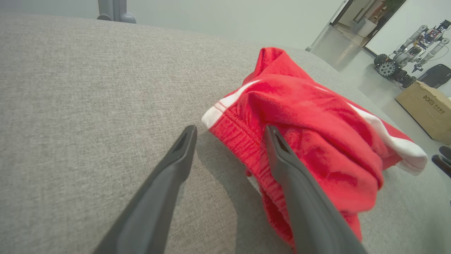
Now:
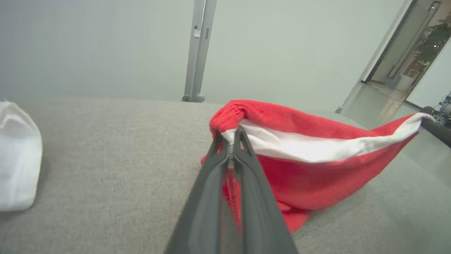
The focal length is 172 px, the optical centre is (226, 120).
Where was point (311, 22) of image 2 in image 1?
out of view
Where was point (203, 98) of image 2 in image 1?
[133, 20]
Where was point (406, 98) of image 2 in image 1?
[366, 45]
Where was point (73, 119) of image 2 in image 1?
out of view
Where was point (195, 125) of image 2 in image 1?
[52, 57]
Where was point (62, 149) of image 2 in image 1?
out of view
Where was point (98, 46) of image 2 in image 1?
out of view
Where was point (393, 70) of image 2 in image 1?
[360, 13]
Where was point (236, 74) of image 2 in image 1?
out of view
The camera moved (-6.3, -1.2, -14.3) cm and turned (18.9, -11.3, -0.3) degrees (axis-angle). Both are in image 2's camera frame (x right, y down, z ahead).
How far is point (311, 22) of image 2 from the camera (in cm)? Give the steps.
Match in image 1: out of view, so can't triangulate
Depth by eye: about 74.6 cm
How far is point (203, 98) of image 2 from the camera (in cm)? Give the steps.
Match in image 1: (133, 20)
Lens distortion: small
Corrected for the turn = (133, 20) rotated by (-18.9, 11.3, 0.3) degrees = (181, 90)
Disparity in x = 181 - 203 = -22 px
Pixels from centre = 181 - 226 = -45 px
Depth = (focal length * move right - pixels from centre * move ahead) / disparity = (172 * (-6.3) - (-45) * (-14.3)) / (-22) = (-1083.6 - 643.5) / (-22) = -1727.1 / (-22) = 78.5 cm
